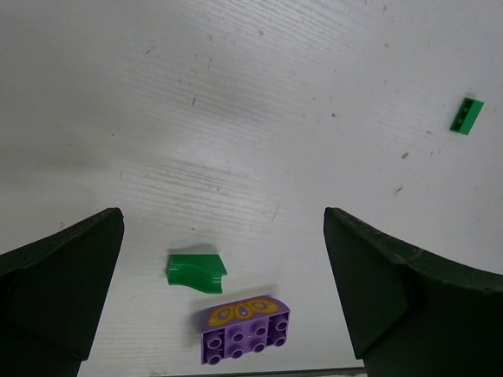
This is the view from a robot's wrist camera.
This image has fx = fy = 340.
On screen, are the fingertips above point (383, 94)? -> no
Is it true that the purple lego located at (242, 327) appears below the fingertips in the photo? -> yes
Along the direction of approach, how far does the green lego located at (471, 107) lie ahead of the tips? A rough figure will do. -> 10 centimeters
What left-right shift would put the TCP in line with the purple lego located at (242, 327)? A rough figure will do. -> 1 centimeter to the right
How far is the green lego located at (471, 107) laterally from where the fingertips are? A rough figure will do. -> 17 centimeters to the right
